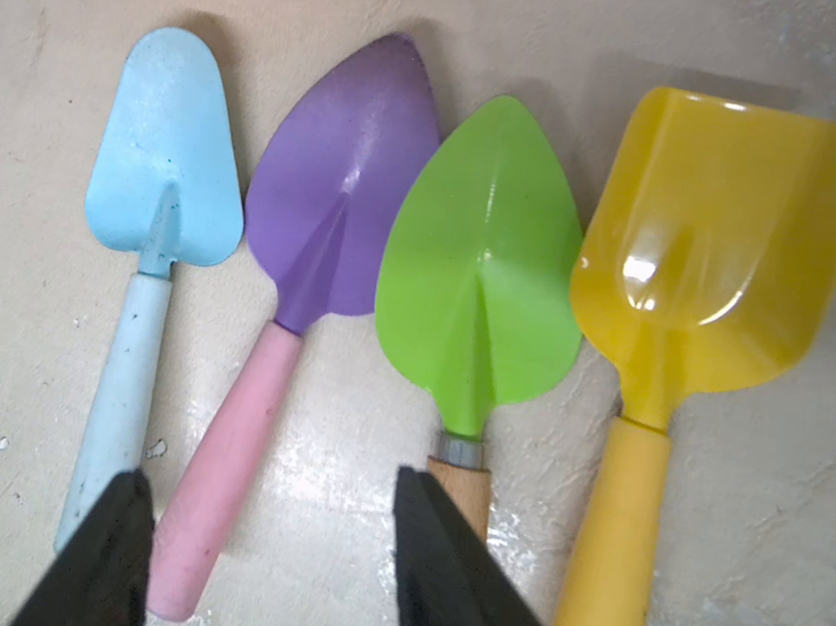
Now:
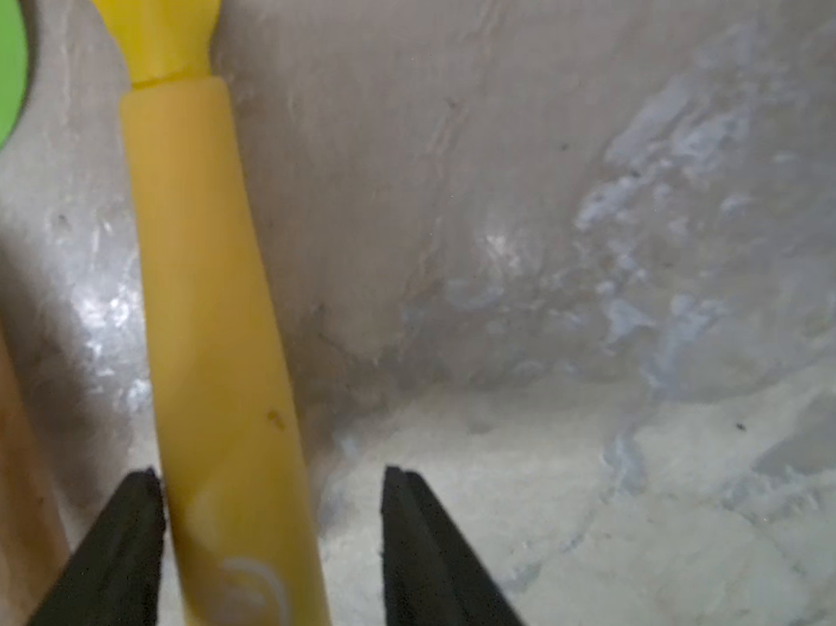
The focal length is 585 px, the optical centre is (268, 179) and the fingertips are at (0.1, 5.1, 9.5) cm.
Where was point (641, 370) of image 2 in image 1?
out of view
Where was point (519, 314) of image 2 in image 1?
out of view
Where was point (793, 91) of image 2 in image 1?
out of view
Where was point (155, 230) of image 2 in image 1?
[618, 489]
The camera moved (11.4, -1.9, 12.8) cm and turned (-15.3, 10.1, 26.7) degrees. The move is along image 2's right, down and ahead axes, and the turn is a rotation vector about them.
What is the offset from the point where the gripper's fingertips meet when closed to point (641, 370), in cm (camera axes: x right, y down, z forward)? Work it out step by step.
Match in image 1: out of view, so can't triangulate
Depth ≈ 11.2 cm
Right of the camera ≈ 7.2 cm
Down from the camera ≈ 3.4 cm
From the fingertips = (right, down, depth) − fingertips = (7.2, 3.4, 11.2) − (0.1, 5.1, 9.5) = (7.1, -1.7, 1.7) cm
Between the fingers? no
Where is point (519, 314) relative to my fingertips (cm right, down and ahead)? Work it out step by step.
Match in image 1: out of view, so can't triangulate
Depth ≈ 11.0 cm
Right of the camera = (x − centre x) × depth ÷ focal length = (519 − 268) × 11.0 ÷ 585 = 4.7 cm
Down from the camera = (y − centre y) × depth ÷ focal length = (314 − 179) × 11.0 ÷ 585 = 2.5 cm
From the fingertips = (right, down, depth) − fingertips = (4.7, 2.5, 11.0) − (0.1, 5.1, 9.5) = (4.6, -2.6, 1.5) cm
Between the fingers? no
